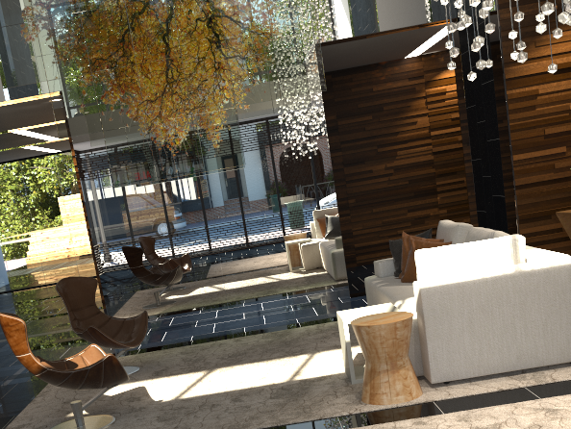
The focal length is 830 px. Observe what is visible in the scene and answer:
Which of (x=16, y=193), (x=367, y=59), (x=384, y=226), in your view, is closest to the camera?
(x=367, y=59)

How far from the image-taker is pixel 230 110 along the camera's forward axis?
28.1 ft

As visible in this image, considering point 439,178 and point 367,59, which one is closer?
point 367,59

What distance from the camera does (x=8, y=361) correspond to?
900 centimetres

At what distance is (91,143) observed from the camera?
9403mm

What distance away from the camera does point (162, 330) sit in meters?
9.44

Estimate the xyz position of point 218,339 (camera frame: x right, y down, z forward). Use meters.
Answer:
(-0.67, 1.25, 8.32)

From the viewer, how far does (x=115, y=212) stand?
944 cm

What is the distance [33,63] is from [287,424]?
507 centimetres

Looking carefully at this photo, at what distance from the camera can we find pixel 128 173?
852 centimetres

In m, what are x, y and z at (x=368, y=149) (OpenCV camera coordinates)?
(1.19, -0.90, 12.50)

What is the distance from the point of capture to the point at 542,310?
17.4ft

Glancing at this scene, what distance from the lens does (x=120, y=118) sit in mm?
8501

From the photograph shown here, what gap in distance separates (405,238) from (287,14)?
2.57 m

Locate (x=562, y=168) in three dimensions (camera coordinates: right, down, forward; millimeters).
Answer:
(2612, -395, 8292)

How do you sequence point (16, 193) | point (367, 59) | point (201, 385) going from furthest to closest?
point (16, 193)
point (367, 59)
point (201, 385)

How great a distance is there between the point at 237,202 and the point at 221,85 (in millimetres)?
1486

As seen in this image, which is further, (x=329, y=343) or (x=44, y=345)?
(x=44, y=345)

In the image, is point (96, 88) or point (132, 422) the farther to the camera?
point (96, 88)

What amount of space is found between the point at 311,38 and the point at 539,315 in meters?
4.21

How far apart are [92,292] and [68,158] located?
11388mm

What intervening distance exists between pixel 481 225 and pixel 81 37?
4702 mm

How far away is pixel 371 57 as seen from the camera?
1166cm
